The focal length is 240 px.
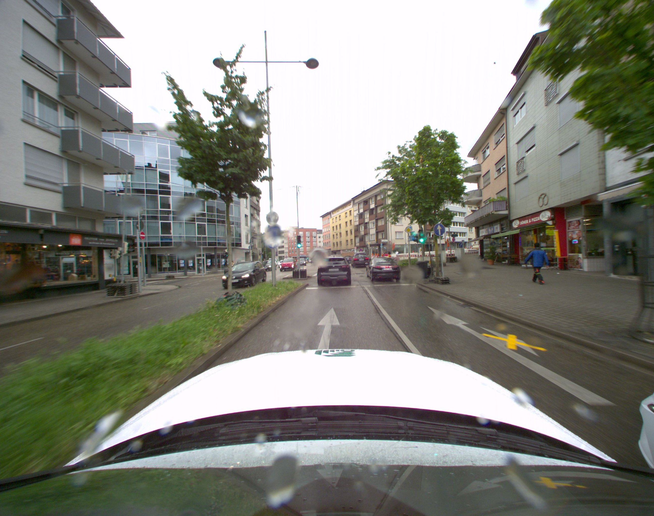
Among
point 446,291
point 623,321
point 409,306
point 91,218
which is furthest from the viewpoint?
point 91,218

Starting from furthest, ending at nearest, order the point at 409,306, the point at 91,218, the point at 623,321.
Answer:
the point at 91,218
the point at 409,306
the point at 623,321

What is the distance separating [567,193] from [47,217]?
28932 mm

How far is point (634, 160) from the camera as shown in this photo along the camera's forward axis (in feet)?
12.8

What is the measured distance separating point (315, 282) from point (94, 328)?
10039mm

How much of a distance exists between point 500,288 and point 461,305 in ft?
10.9

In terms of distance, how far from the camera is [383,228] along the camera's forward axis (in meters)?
53.4

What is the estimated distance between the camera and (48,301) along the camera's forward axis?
438 inches

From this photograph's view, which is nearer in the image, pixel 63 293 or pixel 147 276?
pixel 63 293

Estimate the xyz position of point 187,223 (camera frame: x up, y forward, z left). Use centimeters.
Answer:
(406, 3026, 1778)

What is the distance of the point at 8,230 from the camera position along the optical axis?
8633 mm

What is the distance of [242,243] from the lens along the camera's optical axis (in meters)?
39.4

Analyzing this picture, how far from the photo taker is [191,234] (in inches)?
1197

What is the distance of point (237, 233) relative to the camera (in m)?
35.4

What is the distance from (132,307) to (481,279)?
50.7 feet

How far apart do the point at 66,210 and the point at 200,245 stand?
16228 millimetres

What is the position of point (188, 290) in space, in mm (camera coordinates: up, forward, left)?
(-1922, 13965, 8193)

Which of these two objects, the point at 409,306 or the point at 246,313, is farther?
the point at 409,306

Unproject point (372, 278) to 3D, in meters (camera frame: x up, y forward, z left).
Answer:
(-1.32, 14.87, -2.49)

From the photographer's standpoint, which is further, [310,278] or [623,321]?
[310,278]

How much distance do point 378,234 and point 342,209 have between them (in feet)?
77.7

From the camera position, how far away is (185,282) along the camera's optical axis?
2099cm

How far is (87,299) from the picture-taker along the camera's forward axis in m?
11.7
